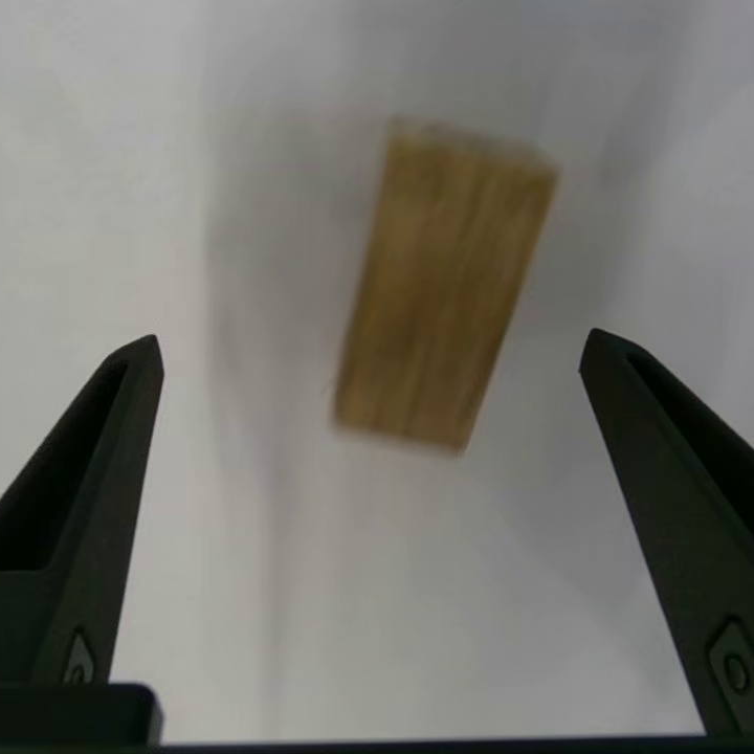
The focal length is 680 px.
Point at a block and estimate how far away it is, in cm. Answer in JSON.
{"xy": [446, 284], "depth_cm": 11.8}
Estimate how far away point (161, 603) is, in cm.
20.6
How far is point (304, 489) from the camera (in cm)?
18.1
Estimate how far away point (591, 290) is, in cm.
15.0
